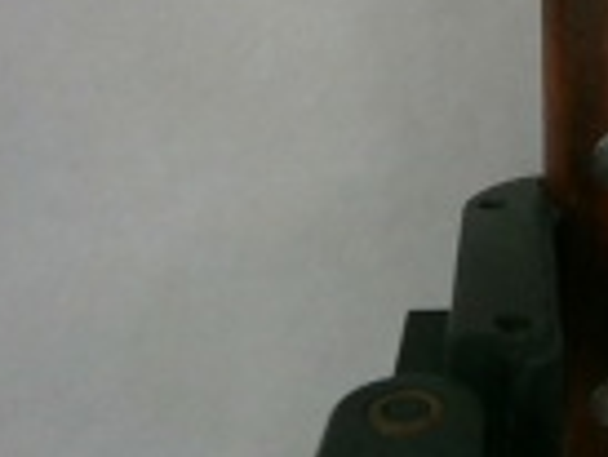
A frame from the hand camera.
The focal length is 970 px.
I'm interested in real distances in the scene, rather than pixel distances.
The distance of pixel x=188, y=2 from pixel x=343, y=312 is about 0.043 m.
Seen from the camera, of pixel x=592, y=201 and pixel x=343, y=312 the further one is pixel x=343, y=312.
The distance between the lens and pixel x=157, y=232 is 0.126 m.
Taking depth into account, pixel x=379, y=419 and pixel x=157, y=232 are 0.064 m apart.
